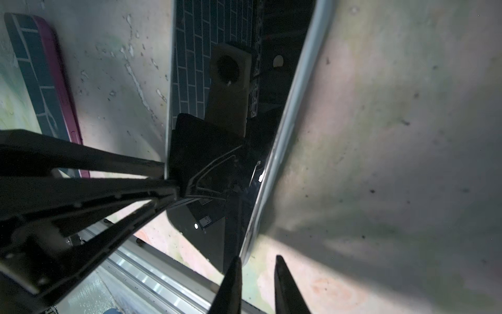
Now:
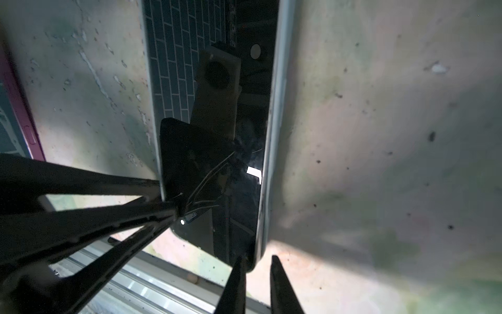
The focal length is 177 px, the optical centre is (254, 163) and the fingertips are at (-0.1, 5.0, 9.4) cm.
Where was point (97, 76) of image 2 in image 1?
[140, 89]
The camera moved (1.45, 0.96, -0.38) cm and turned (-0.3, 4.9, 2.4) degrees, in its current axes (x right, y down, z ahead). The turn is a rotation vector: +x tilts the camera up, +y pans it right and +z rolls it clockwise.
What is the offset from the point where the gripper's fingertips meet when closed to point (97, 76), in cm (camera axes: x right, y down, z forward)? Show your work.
Same point in image 1: (140, 89)
Lens distortion: small
With the camera's turn undone = (140, 89) rotated by (0.3, -4.9, -2.4) degrees = (114, 89)
Disparity in x = 114 - 97 = 17 px
Pixels from centre = 114 - 254 = -140 px
Depth = (focal length * move right - pixels from centre * move ahead) / disparity = (177 * 1.45 - (-140) * (-0.38)) / 17 = (256.65 - 53.2) / 17 = 203.45 / 17 = 12.0 cm
Right of the camera ≈ -10.7 cm
Down from the camera ≈ -5.6 cm
From the fingertips = (right, down, depth) - fingertips = (-10.7, -5.6, 12.0) - (-0.1, 5.0, 9.4) = (-10.6, -10.6, 2.6) cm
Between the fingers? no
